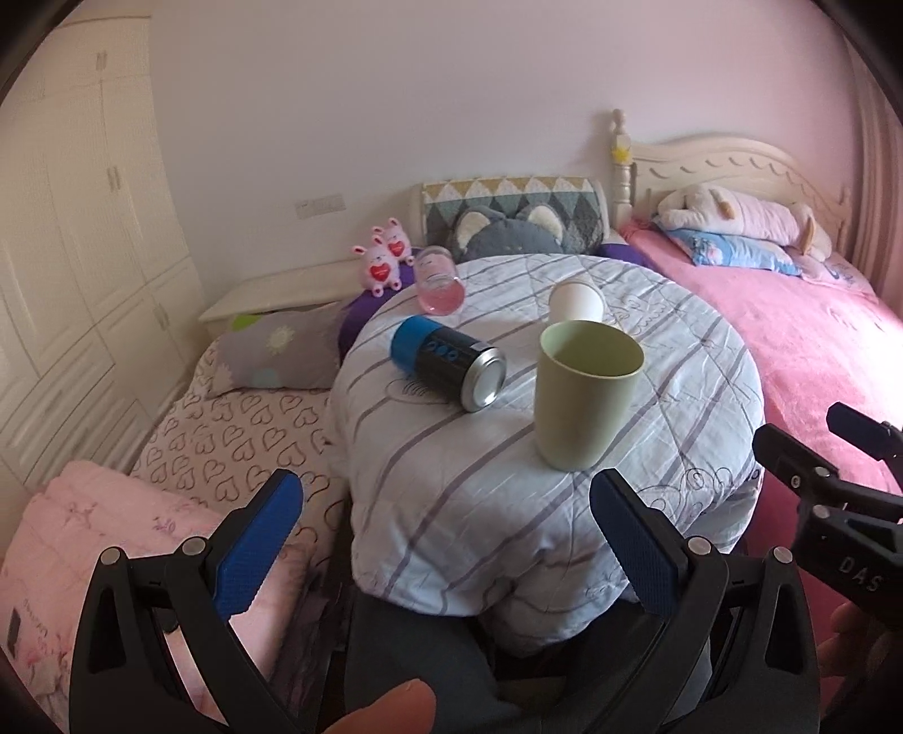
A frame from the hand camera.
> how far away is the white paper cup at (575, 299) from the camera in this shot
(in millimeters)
It's 371 mm away.
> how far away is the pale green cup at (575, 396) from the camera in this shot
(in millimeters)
It's 213 mm away.
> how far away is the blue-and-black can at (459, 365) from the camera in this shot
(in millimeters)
It's 309 mm away.
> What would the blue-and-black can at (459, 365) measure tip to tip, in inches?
Approximately 4.9 in.
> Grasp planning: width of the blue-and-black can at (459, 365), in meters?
It's about 0.060 m across.
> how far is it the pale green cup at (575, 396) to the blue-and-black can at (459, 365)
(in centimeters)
roughly 12.1 cm
